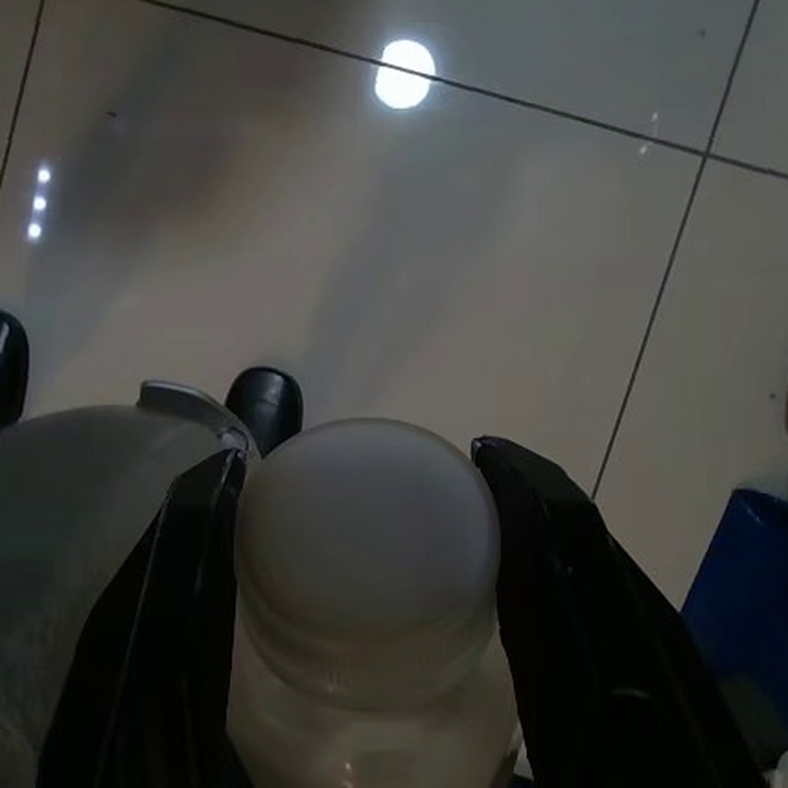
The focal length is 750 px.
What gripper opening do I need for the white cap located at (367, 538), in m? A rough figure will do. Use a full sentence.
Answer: The white cap located at (367, 538) is approximately 0.03 m in width.
